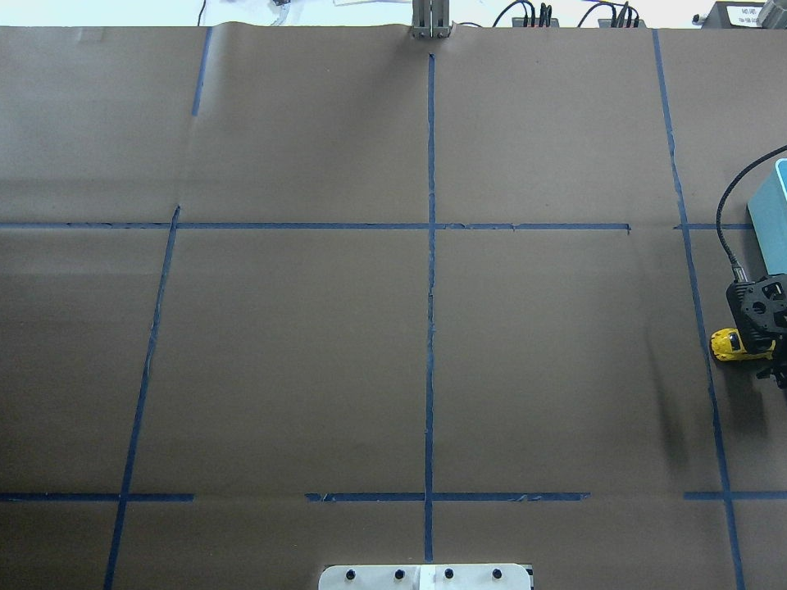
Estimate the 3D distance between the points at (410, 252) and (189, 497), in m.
0.455
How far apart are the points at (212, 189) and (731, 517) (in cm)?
89.6
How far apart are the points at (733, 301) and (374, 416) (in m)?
0.480
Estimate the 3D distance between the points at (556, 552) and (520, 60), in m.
0.801
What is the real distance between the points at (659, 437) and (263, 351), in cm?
56.9
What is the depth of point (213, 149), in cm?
94.0
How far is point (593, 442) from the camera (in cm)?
78.7
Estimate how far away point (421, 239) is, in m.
0.890
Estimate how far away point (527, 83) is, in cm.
99.4
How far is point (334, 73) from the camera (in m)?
1.000
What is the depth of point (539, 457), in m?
0.776
